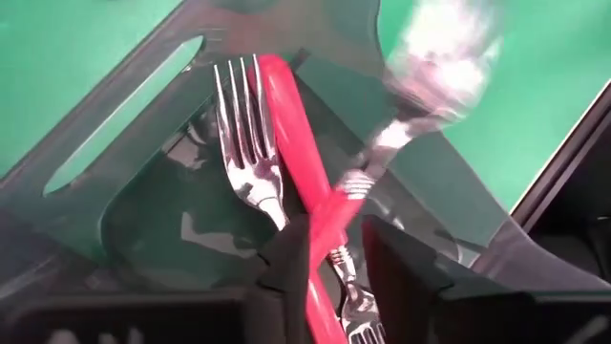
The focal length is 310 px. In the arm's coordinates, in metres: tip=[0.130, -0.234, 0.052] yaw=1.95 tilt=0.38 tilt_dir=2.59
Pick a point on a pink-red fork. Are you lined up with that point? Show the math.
Pink-red fork: at (290, 143)
Where the gripper would land: (305, 205)
Offset right in the picture ≈ -0.007 m
Offset up in the picture ≈ 0.029 m
Picture right, in the arm's axes = (cos(yaw), sin(yaw)) = (cos(1.95), sin(1.95)) = (-0.370, 0.929)
Picture up, in the arm's axes = (-sin(yaw), cos(yaw)) = (-0.929, -0.370)
Move = offset right * picture right + offset up * picture up = -0.007 * (-0.370, 0.929) + 0.029 * (-0.929, -0.370) = (-0.024, -0.017) m
Goal = tip + move = (0.130, -0.234) + (-0.024, -0.017) = (0.106, -0.251) m
Distance to move = sqrt((-0.024)^2 + (-0.017)^2) = 0.029 m
Lined up (within 0.02 m)? 0.029 >= 0.02, so no
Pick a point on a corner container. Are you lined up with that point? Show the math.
Corner container: at (114, 200)
Where the gripper would land: (305, 205)
Offset right in the picture ≈ -0.086 m
Offset up in the picture ≈ 0.003 m
Picture right, in the arm's axes = (cos(yaw), sin(yaw)) = (cos(1.95), sin(1.95)) = (-0.370, 0.929)
Picture up, in the arm's axes = (-sin(yaw), cos(yaw)) = (-0.929, -0.370)
Move = offset right * picture right + offset up * picture up = -0.086 * (-0.370, 0.929) + 0.003 * (-0.929, -0.370) = (0.029, -0.081) m
Goal = tip + move = (0.130, -0.234) + (0.029, -0.081) = (0.159, -0.315) m
Distance to move = sqrt(0.029^2 + (-0.081)^2) = 0.086 m
Lined up (within 0.02 m)? 0.086 >= 0.02, so no
